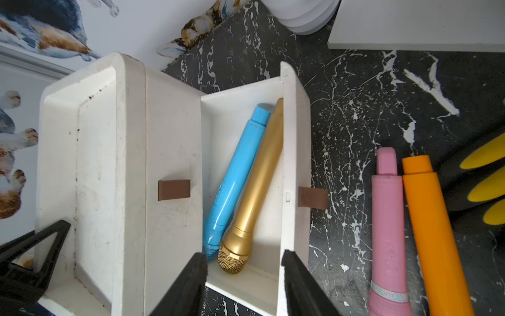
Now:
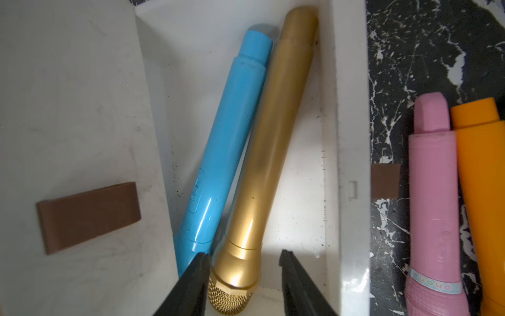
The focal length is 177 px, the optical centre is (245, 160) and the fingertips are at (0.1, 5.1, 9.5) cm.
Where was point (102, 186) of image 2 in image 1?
[178, 179]
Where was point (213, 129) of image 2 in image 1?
[232, 157]
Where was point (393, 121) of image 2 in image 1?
[364, 163]
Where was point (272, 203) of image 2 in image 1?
[262, 206]
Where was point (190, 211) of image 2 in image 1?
[214, 204]
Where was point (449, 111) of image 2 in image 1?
[399, 161]
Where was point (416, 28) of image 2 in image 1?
[380, 101]
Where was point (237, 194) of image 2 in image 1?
[242, 199]
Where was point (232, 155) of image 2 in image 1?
[242, 175]
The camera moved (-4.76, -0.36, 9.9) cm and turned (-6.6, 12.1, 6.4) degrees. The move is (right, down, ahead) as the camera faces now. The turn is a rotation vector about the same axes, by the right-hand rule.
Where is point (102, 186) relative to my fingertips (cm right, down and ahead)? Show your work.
Match in image 1: (178, 179)
Lens distortion: small
With the camera's turn undone = (178, 179) rotated by (6.6, -12.1, -6.4) degrees = (133, 170)
Disparity in x = 133 - 102 = 31 px
Pixels from centre = 133 - 245 = -112 px
Depth = (focal length * move right - pixels from centre * move ahead) / disparity = (177 * (-4.76) - (-112) * 9.9) / 31 = (-842.52 - (-1108.8)) / 31 = 266.28 / 31 = 8.6 cm
Right of the camera = (x - centre x) * depth / focal length = (102 - 245) * 8.6 / 177 = -6.9 cm
Down from the camera = (y - centre y) * depth / focal length = (186 - 160) * 8.6 / 177 = 1.3 cm
Offset = (right, down, depth) - fingertips = (-6.9, 1.3, 8.6) - (0.1, 5.1, 9.5) = (-7.0, -3.8, -0.9) cm
If I closed now, would that point be between the fingertips? no
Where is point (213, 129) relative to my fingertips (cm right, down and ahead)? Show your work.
Match in image 1: (232, 157)
Lens distortion: small
With the camera's turn undone = (232, 157) rotated by (6.6, -12.1, -6.4) degrees = (192, 140)
Disparity in x = 192 - 213 = -21 px
Pixels from centre = 192 - 245 = -53 px
Depth = (focal length * move right - pixels from centre * move ahead) / disparity = (177 * (-4.76) - (-53) * 9.9) / (-21) = (-842.52 - (-524.7)) / (-21) = -317.82 / (-21) = 15.1 cm
Right of the camera = (x - centre x) * depth / focal length = (213 - 245) * 15.1 / 177 = -2.7 cm
Down from the camera = (y - centre y) * depth / focal length = (129 - 160) * 15.1 / 177 = -2.6 cm
Offset = (right, down, depth) - fingertips = (-2.7, -2.6, 15.1) - (0.1, 5.1, 9.5) = (-2.8, -7.7, 5.6) cm
If I closed now, would that point be between the fingertips? no
